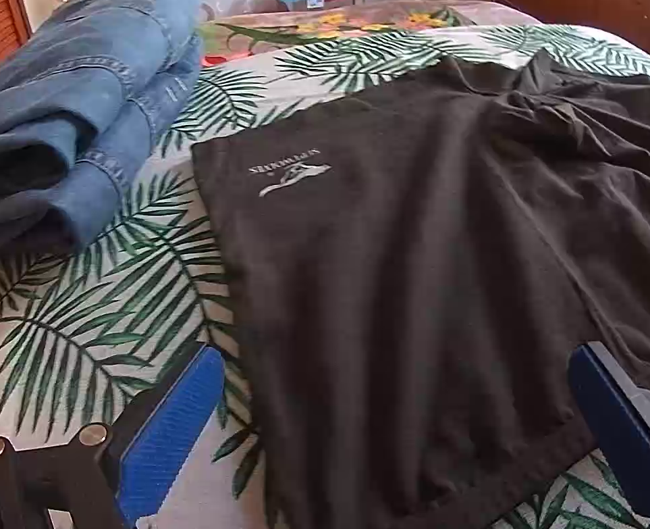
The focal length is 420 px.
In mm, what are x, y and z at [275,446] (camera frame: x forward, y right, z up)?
(132, -19, -62)

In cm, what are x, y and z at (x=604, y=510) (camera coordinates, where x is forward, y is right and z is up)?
(9.9, 8.8, -8.7)

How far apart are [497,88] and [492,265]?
171mm

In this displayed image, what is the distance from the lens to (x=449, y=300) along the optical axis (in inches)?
6.26

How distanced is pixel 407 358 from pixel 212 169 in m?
0.162

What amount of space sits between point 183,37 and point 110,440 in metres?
0.312

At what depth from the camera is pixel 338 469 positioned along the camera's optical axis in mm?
124

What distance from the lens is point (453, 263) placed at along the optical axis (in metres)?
0.170

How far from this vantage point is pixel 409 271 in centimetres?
16.9

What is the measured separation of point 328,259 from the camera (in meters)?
0.183

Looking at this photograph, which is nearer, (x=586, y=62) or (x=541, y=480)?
(x=541, y=480)

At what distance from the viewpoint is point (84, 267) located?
0.208 m

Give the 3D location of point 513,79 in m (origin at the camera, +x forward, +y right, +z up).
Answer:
(0.268, 0.138, 0.139)

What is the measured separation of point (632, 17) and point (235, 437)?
68.34 inches

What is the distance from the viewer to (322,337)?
0.515 feet

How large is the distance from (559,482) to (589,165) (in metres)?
0.172

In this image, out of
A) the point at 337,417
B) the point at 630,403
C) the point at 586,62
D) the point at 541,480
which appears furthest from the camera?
the point at 586,62

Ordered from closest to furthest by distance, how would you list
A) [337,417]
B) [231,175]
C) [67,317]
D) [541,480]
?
[541,480] < [337,417] < [67,317] < [231,175]

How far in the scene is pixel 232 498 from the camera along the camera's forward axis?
12.5 centimetres

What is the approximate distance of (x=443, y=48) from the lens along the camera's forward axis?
0.341 metres

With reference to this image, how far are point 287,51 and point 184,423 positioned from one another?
0.369 metres

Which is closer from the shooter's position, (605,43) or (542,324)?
(542,324)

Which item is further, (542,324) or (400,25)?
(400,25)
